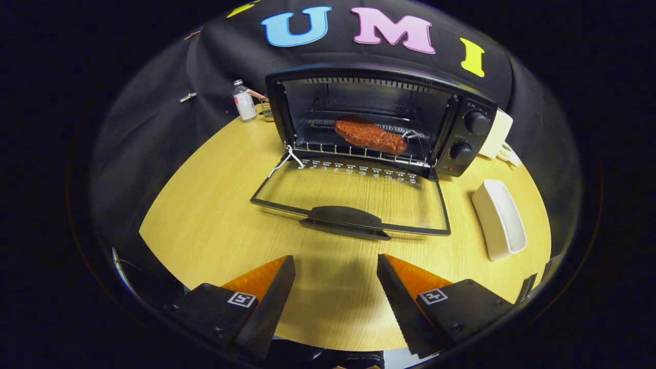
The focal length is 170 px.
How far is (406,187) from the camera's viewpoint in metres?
0.259

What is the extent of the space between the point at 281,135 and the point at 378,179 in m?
0.192

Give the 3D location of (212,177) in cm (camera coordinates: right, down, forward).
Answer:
(-29.8, -4.0, 33.4)

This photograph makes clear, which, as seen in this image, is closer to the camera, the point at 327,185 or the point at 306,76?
the point at 306,76

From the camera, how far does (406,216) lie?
0.222 meters

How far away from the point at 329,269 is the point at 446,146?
251mm

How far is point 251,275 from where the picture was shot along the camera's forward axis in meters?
0.099

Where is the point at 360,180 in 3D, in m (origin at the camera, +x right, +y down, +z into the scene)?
(0.045, -0.021, 0.279)

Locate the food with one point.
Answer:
[370,135]

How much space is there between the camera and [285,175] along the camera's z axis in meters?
0.303

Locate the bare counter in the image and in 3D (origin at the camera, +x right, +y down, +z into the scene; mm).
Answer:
(205,215), at (-249, 54, 253)

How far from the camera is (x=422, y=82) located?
13.4 cm

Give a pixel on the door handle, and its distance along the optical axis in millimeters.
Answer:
[344,219], 198 millimeters

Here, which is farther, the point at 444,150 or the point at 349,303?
the point at 444,150

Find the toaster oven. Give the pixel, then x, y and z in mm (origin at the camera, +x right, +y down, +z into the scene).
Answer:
(379, 82), at (55, -148, 153)

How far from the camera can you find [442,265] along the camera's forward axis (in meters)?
0.163

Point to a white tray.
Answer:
(499, 220)

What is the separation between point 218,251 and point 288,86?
11.92 inches

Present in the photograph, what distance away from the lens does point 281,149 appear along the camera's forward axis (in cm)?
36.9

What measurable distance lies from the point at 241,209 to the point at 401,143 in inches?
11.39

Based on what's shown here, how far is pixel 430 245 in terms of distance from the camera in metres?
0.187

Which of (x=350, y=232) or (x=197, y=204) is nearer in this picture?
(x=350, y=232)

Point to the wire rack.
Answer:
[359, 152]
